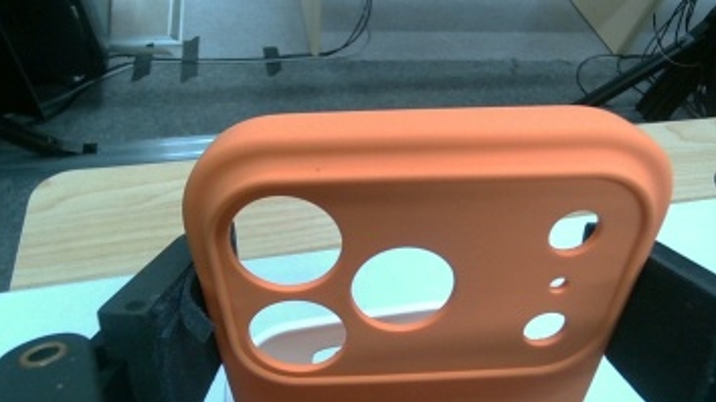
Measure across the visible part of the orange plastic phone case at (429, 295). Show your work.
True size ≈ 7.4 cm
Endpoints: (206, 299), (627, 293)
Apparent size = √((627 - 206)² + (299 - 293)²) = 421 px
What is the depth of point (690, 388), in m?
0.071
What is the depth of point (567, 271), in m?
0.075
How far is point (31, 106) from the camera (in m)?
1.082
